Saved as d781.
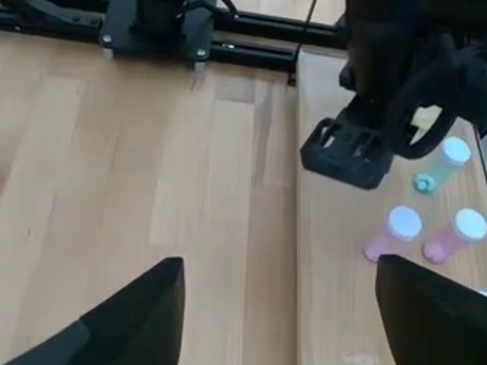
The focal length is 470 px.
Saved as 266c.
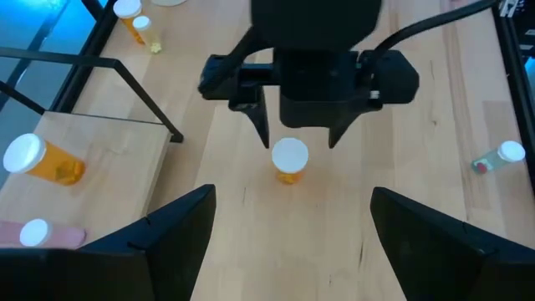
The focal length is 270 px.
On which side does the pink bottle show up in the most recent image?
left
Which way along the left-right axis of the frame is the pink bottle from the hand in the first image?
right
